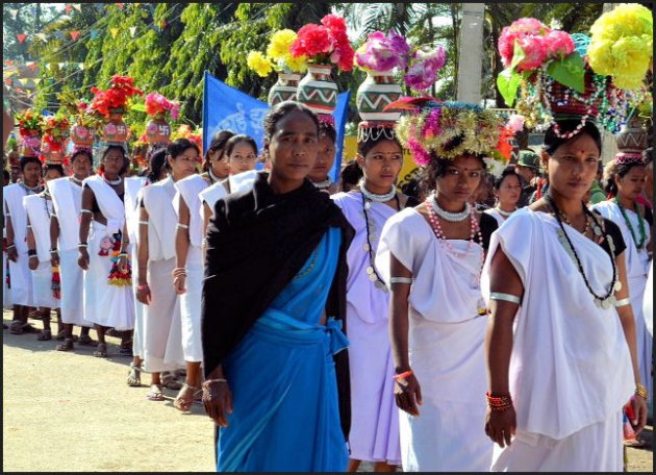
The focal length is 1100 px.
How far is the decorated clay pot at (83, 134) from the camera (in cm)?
1293.8
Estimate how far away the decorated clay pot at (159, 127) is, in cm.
1207.8
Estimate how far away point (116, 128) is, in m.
12.055
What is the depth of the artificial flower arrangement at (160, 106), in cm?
1210.9
